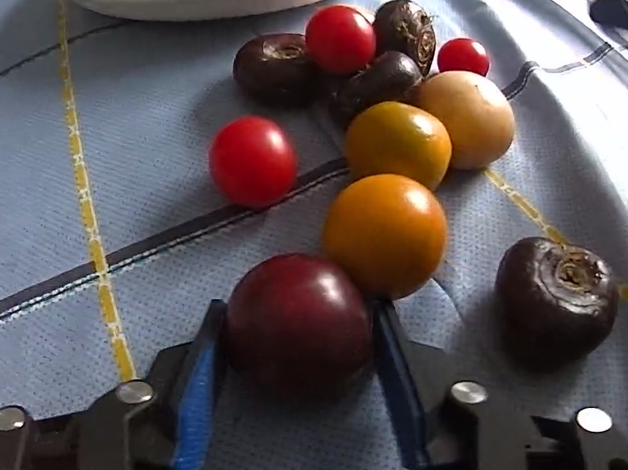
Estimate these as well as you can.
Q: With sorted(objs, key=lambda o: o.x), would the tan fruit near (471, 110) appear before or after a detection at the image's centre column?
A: after
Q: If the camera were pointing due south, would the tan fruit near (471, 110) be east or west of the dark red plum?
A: west
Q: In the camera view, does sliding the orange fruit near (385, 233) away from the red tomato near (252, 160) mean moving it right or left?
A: right
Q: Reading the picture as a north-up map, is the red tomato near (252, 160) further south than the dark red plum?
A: no
